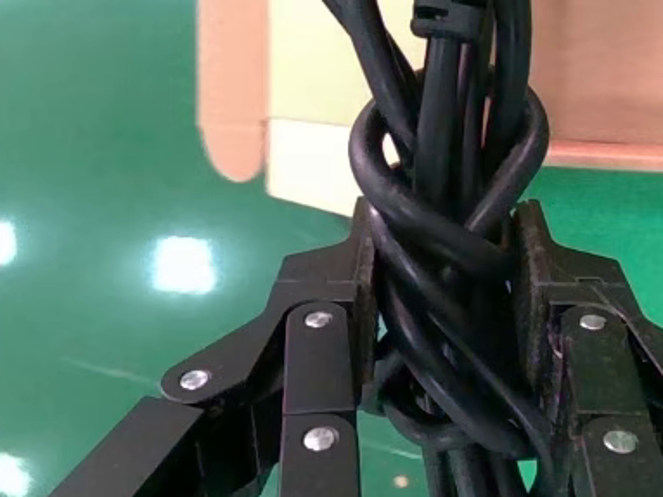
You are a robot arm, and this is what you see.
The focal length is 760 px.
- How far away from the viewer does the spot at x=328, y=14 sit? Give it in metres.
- 0.372 metres
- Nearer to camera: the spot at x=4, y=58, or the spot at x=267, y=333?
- the spot at x=267, y=333
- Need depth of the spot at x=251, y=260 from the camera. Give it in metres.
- 0.433 metres
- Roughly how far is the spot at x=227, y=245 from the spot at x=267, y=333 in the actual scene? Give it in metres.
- 0.323 metres
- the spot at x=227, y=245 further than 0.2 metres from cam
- yes
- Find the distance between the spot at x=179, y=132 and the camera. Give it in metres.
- 0.442 metres
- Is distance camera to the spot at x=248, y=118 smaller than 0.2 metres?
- no
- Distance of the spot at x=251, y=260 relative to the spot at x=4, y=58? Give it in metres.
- 0.232 metres
